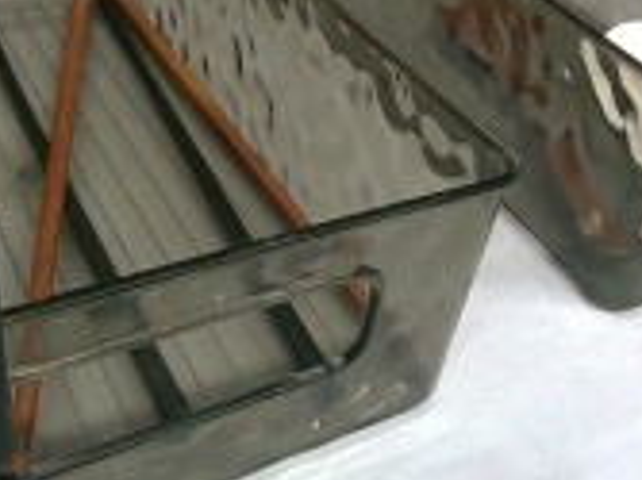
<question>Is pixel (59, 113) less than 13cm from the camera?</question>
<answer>no</answer>
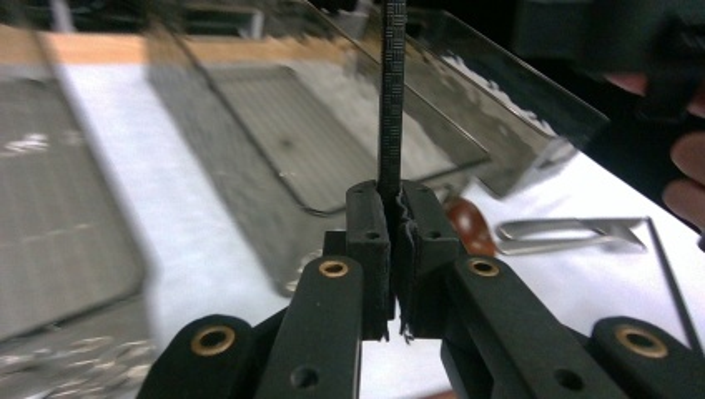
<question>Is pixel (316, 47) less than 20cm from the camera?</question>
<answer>no</answer>
